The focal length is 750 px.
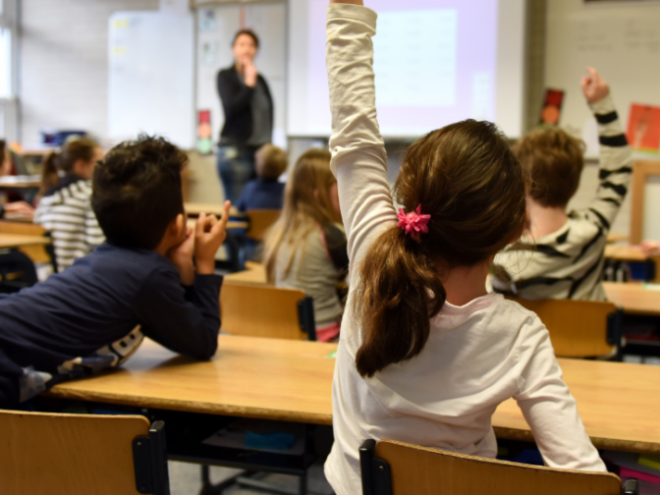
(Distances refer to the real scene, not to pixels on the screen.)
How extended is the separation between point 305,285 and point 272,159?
2199 mm

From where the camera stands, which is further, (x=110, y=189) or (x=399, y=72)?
(x=399, y=72)

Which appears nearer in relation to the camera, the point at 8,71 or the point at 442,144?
the point at 442,144

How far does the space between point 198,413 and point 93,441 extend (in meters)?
0.48

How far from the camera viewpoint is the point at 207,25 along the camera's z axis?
22.0 feet

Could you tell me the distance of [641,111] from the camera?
5.23 metres

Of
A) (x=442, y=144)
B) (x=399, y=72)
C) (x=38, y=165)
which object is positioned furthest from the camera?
(x=38, y=165)

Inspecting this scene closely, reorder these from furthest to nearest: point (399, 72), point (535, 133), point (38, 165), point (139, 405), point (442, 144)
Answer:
1. point (38, 165)
2. point (399, 72)
3. point (535, 133)
4. point (139, 405)
5. point (442, 144)

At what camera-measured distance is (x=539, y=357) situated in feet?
3.10

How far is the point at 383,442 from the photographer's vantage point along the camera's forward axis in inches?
37.6

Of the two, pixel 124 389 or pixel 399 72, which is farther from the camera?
pixel 399 72

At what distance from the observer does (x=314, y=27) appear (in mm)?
6123

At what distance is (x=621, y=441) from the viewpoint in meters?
1.09

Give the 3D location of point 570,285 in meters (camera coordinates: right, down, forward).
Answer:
(0.64, 0.10, 1.97)

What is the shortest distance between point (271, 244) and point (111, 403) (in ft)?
3.84

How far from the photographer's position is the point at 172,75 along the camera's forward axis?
22.5 ft

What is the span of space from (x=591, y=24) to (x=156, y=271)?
15.5 feet

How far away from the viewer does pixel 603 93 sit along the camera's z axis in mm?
1835

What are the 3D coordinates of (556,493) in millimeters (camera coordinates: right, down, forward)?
(265, 288, 873)

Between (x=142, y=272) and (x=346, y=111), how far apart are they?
25.9 inches

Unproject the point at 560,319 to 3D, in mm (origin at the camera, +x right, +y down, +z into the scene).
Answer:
(571, 179, 1835)

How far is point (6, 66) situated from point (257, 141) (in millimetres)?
3272

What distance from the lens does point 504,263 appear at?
1.76 m
